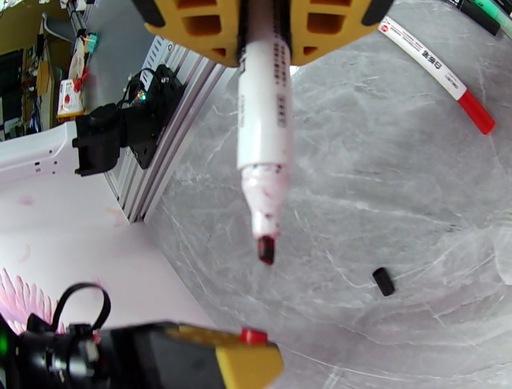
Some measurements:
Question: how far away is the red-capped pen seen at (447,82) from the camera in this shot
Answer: 159mm

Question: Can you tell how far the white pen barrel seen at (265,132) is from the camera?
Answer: 65mm

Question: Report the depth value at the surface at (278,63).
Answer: 68mm

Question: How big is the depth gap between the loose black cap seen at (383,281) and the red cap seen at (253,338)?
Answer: 120mm

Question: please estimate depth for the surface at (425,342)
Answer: 245mm

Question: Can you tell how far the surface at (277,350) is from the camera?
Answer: 122mm

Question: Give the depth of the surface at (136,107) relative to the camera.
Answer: 376mm

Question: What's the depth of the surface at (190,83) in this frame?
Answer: 342mm

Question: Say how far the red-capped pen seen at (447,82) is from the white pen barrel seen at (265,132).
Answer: 187mm

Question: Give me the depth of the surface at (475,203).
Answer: 181mm

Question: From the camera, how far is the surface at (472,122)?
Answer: 165mm

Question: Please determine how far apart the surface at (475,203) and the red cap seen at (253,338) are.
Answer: 216mm

